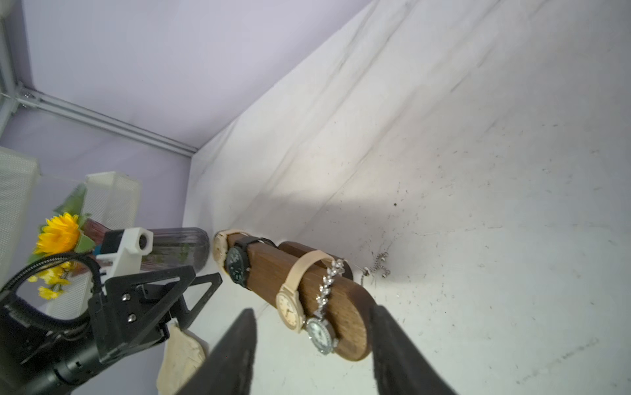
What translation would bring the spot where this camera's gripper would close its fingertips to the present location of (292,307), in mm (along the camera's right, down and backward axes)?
(-17, 39, -91)

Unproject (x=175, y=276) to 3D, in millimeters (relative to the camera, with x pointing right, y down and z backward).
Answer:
(-148, 85, -239)

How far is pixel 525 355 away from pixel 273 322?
27.7 centimetres

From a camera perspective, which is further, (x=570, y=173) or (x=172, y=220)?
(x=172, y=220)

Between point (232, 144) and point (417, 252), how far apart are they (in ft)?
1.57

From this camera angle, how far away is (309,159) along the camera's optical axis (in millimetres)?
344

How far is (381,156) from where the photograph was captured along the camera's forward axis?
261 mm

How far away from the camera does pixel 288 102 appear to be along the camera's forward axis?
1.358ft

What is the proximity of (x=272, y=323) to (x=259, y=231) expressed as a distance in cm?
14.0

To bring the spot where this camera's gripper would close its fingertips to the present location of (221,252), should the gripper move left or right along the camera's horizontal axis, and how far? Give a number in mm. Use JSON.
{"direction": "left", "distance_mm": 119}

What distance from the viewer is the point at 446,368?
0.18m

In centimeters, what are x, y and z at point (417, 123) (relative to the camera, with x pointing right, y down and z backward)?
(11.4, -6.9, -23.9)

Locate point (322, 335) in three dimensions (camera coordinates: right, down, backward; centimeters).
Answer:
(0.8, 9.9, -16.5)

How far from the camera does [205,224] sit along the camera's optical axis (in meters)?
0.56

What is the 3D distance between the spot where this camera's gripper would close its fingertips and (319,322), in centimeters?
8.1

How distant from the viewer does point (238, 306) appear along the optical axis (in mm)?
394

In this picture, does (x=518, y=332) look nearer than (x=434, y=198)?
Yes

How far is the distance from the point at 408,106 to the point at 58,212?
572 mm

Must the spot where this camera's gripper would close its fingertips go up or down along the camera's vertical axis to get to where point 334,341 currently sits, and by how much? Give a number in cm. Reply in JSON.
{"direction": "down", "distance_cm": 5.0}

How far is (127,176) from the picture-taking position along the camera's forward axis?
0.52m

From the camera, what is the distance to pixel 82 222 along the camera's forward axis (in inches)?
14.19

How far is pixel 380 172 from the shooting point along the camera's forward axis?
0.26 m

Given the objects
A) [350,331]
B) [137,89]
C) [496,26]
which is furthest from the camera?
[137,89]

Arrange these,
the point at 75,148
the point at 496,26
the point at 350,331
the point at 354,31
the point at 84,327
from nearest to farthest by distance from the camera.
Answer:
the point at 350,331, the point at 496,26, the point at 84,327, the point at 354,31, the point at 75,148

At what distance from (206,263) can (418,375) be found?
1.775ft

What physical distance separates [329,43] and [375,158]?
223 mm
